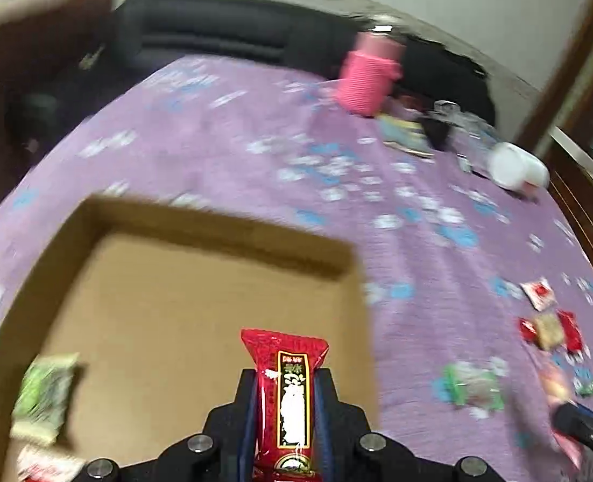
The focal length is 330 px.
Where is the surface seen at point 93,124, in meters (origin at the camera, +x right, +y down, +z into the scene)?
(-0.236, -0.148, 0.324)

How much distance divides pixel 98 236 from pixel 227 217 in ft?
0.344

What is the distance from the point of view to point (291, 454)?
3.60 inches

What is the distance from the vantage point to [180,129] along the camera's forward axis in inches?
13.87

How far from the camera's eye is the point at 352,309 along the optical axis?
21.5cm

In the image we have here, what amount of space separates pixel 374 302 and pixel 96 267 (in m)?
0.214

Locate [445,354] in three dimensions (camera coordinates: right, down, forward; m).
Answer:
(0.123, 0.088, 0.238)

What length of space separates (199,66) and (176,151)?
30.2 centimetres

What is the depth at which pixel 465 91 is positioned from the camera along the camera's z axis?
131.7 centimetres

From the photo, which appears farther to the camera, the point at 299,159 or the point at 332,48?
the point at 332,48

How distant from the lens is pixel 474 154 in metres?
0.545

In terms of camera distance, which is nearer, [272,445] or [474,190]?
[272,445]

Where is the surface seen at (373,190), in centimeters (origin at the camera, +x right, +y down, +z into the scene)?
(8.7, -5.8, 36.7)

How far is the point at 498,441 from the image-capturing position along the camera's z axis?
191mm

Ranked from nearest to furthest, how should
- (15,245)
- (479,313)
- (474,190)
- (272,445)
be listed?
(272,445)
(15,245)
(479,313)
(474,190)

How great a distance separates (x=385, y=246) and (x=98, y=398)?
26.3cm

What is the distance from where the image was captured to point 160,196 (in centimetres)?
27.2

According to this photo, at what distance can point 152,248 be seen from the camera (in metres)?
0.231

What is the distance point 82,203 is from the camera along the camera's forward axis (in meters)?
0.200

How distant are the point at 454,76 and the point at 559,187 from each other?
0.685 metres

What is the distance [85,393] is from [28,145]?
1.253m

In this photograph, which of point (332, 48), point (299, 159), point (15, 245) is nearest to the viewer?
point (15, 245)
